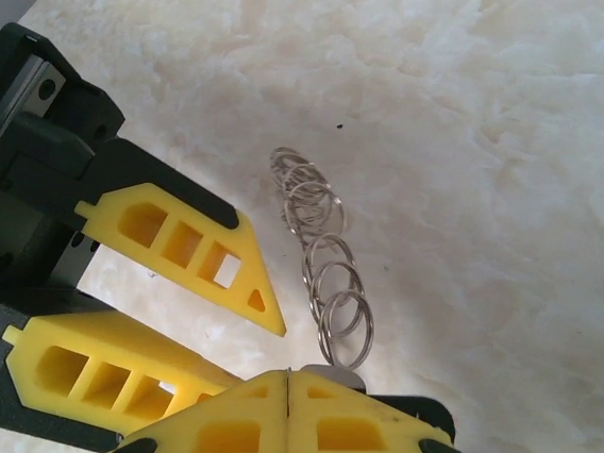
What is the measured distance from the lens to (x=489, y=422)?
0.634ft

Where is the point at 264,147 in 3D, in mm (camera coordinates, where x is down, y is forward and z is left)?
(-57, 300, 27)

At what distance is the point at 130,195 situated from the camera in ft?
0.345

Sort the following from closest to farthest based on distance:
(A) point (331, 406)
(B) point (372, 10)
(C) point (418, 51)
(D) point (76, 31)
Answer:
1. (A) point (331, 406)
2. (C) point (418, 51)
3. (B) point (372, 10)
4. (D) point (76, 31)

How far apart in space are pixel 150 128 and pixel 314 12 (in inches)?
6.46

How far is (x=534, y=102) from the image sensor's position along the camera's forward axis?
24.5 cm

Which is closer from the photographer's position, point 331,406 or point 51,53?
point 331,406

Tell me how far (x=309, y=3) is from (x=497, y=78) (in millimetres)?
166

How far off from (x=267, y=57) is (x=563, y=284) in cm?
25.8

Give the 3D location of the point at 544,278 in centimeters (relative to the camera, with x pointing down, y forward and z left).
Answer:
(2.6, 20.9, -12.0)

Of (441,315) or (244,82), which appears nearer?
(441,315)

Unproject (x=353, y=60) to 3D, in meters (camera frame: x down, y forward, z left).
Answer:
(-0.119, 0.303, -0.037)

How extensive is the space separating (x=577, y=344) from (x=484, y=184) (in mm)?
92

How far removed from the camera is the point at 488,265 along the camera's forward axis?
0.220 meters

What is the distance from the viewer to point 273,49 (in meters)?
0.335

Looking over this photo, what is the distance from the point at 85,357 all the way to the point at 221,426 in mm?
58

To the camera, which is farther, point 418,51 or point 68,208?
point 418,51

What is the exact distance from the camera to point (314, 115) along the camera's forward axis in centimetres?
29.6

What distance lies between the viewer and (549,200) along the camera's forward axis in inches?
8.74

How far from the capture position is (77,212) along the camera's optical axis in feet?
0.329

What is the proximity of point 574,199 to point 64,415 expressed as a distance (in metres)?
0.239

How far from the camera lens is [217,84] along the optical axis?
34.3 centimetres

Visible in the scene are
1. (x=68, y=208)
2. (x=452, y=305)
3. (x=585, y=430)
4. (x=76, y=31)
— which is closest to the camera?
(x=68, y=208)
